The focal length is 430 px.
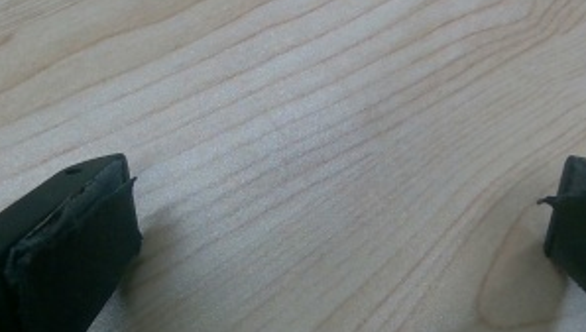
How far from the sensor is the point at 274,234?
11.0 centimetres

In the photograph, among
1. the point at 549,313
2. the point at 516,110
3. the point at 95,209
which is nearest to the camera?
the point at 95,209

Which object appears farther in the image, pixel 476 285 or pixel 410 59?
pixel 410 59

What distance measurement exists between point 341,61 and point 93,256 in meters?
0.088

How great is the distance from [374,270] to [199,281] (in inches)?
1.72

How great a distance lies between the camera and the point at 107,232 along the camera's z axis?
0.265 ft

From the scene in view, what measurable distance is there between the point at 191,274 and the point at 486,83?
100 millimetres

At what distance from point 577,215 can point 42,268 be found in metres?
0.094

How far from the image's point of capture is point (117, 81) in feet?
0.425

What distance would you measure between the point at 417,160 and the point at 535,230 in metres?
0.036

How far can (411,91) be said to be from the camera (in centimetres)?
12.6

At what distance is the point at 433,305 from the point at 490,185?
0.121ft

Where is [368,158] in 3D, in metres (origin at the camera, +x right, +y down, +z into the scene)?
(0.021, -0.002, 0.118)

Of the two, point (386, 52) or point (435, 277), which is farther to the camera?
point (386, 52)

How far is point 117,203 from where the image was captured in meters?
0.084

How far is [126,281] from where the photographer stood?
0.106 m

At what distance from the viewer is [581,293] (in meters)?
0.102

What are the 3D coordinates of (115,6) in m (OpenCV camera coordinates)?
(-0.057, -0.051, 0.141)

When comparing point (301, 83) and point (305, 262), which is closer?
point (305, 262)

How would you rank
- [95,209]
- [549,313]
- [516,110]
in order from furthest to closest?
[516,110] → [549,313] → [95,209]

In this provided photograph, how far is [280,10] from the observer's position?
0.457 feet

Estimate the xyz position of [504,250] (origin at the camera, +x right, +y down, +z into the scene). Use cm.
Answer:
(5.4, 2.2, 10.7)

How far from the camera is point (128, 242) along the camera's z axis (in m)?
0.090
